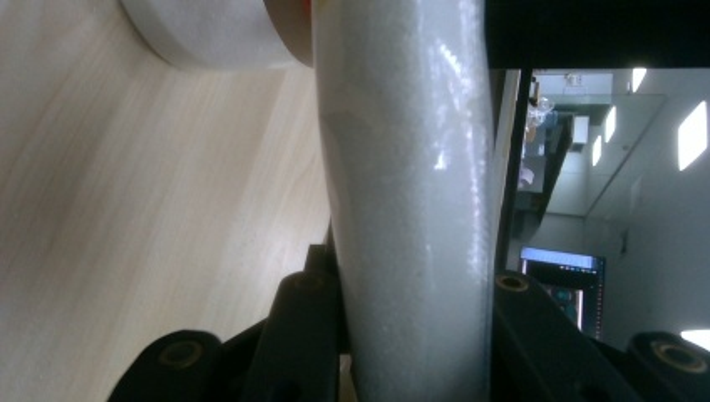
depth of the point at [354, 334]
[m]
0.068 m

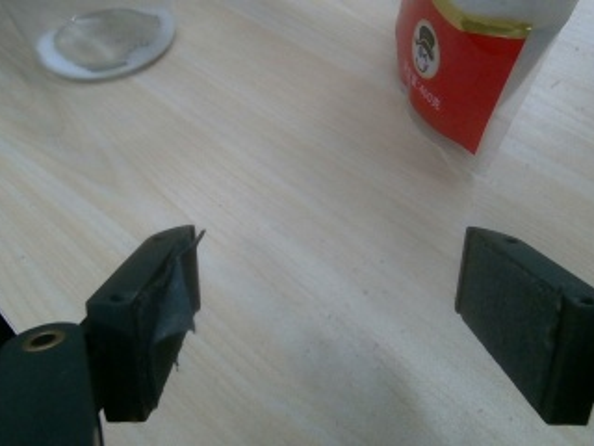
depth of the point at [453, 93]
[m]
0.161 m

